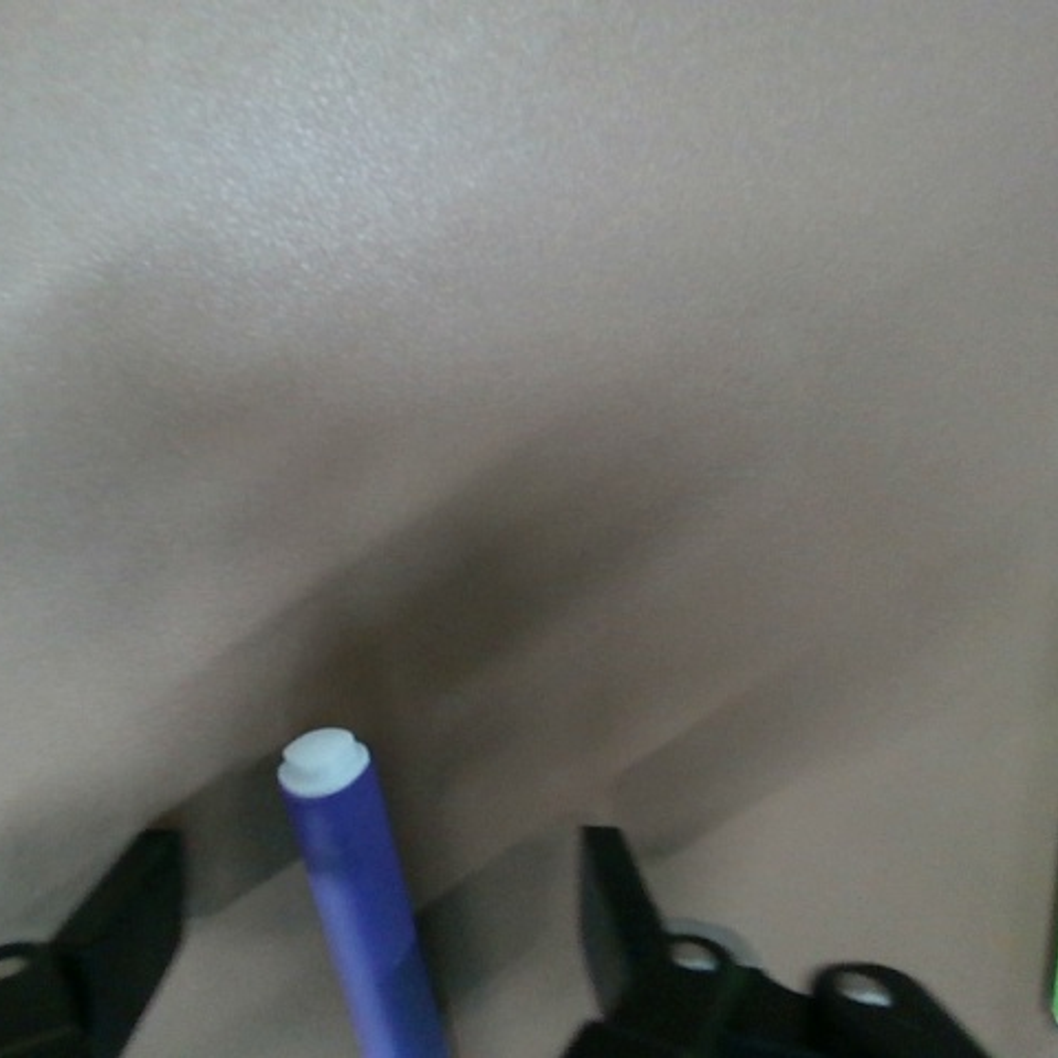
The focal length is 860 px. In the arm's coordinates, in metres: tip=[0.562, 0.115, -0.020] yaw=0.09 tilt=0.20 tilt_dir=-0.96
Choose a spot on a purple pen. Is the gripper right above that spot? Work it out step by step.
Purple pen: pixel (364, 904)
Spot straight below the gripper: (380, 861)
Error right in the image ≈ -0.003 m
Error up in the image ≈ 0.008 m (measured parallel to the ground, though from here the point appears below the landing spot)
Image right, in the arm's axes = (cos(yaw), sin(yaw)) = (cos(0.09), sin(0.09)) = (0.996, 0.090)
Image up, in the arm's axes = (-sin(yaw), cos(yaw)) = (-0.090, 0.996)
Move = error right × image right + error up × image up = -0.003 × (0.996, 0.090) + 0.008 × (-0.090, 0.996) = (-0.004, 0.008) m
Goal = tip + move = (0.562, 0.115) + (-0.004, 0.008) = (0.558, 0.123) m
Length of the move = √((-0.004)² + 0.008²) = 0.009 m
Lined up (within 0.02 m)? 0.009 < 0.02, so yes
